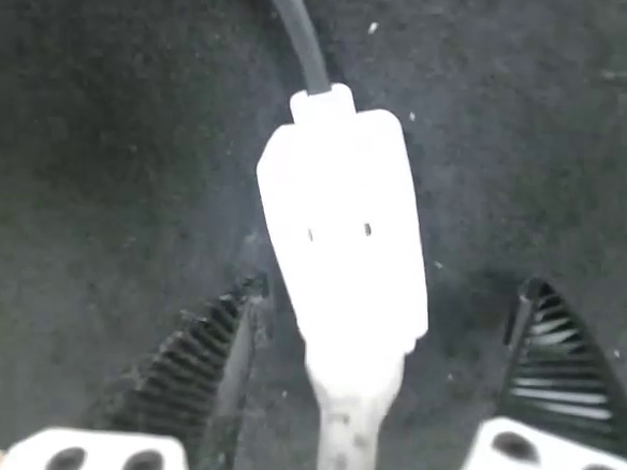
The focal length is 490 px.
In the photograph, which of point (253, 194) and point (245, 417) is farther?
point (245, 417)

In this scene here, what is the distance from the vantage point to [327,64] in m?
0.099

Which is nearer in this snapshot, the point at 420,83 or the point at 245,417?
the point at 420,83

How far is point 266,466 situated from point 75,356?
75mm

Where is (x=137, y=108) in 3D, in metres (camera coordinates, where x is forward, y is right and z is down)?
(0.108, -0.039, -0.028)

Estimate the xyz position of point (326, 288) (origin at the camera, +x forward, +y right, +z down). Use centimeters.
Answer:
(10.6, 0.3, 1.2)

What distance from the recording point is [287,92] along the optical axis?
103 millimetres

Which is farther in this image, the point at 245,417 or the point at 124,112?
the point at 245,417

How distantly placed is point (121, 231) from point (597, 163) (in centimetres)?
11.3

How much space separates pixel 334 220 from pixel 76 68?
0.214 ft

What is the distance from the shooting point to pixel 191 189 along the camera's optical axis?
0.386ft

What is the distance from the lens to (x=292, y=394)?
0.503ft

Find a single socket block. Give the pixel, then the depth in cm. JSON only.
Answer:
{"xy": [343, 237], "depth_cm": 10.2}

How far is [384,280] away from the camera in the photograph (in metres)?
0.106

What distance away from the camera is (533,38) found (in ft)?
0.302

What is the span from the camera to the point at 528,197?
0.110 metres

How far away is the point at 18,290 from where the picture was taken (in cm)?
14.1
